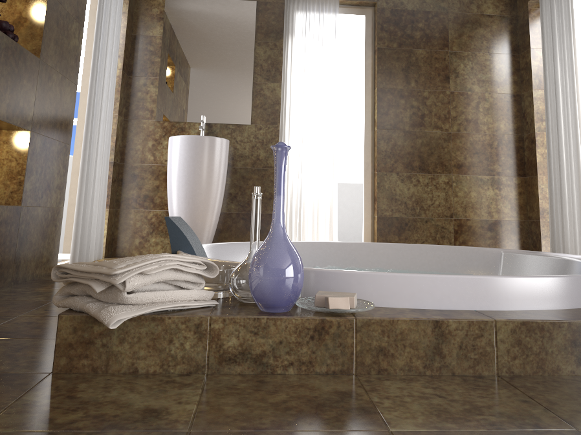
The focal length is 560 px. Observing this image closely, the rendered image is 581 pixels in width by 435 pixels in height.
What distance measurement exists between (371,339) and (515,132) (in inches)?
152

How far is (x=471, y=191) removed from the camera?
15.3 ft

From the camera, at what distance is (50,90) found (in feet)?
9.45

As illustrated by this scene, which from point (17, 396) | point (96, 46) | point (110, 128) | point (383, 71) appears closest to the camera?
point (17, 396)

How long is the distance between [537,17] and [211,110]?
288 cm

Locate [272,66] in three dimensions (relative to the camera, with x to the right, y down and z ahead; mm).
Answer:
(-158, -1253, 4547)

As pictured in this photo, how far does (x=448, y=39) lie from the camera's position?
4635 millimetres

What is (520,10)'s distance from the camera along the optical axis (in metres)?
4.61

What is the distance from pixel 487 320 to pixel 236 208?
329 centimetres

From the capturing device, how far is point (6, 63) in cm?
235

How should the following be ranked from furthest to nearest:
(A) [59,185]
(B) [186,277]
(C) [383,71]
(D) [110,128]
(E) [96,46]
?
1. (C) [383,71]
2. (D) [110,128]
3. (E) [96,46]
4. (A) [59,185]
5. (B) [186,277]

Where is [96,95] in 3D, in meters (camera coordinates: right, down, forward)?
(-1.24, -0.77, 3.52)

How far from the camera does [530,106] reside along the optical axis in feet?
14.9

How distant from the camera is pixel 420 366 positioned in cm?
138

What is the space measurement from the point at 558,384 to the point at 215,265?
0.83 m

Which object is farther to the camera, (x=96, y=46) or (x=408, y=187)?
(x=408, y=187)

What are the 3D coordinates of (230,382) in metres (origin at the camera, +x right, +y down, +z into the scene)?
(-0.13, 0.34, 1.28)

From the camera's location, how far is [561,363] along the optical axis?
4.58ft

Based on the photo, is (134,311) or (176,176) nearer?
(134,311)

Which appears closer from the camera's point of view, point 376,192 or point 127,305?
point 127,305

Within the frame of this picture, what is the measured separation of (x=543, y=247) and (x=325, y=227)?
1.72m

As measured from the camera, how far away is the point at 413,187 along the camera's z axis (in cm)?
463

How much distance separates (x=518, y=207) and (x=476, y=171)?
0.45 metres
